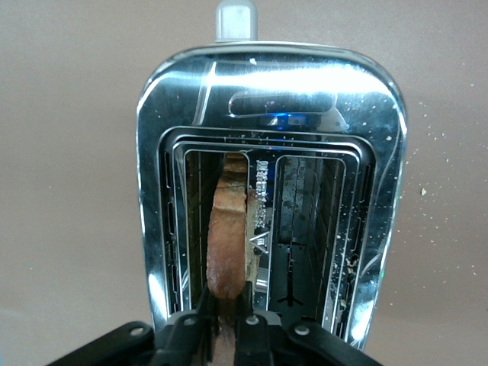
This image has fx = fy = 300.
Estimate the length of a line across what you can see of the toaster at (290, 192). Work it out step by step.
Actual size: about 14.7 cm
Opposite edges: (139, 179), (397, 202)
Size in the image = sqrt((397 - 139)^2 + (202 - 179)^2) = 259 px
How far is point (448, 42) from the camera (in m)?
0.287
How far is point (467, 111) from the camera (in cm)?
30.4
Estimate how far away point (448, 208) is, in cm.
33.8
